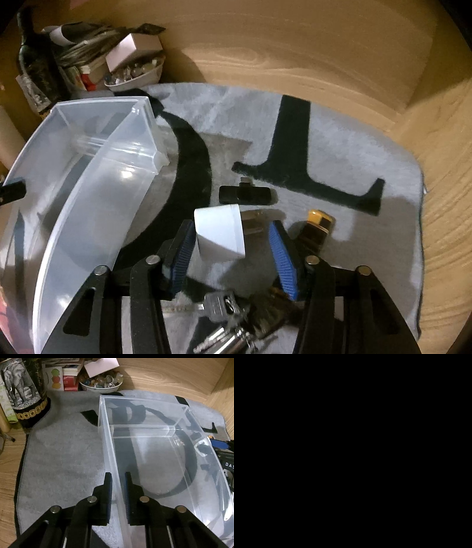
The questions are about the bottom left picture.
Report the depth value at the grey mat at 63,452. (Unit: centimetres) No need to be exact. 18 centimetres
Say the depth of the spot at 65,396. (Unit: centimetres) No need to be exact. 21 centimetres
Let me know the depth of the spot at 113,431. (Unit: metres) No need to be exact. 0.21 metres
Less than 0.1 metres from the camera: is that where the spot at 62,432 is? nope
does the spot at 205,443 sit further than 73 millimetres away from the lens yep
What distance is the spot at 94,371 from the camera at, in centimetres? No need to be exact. 21 centimetres
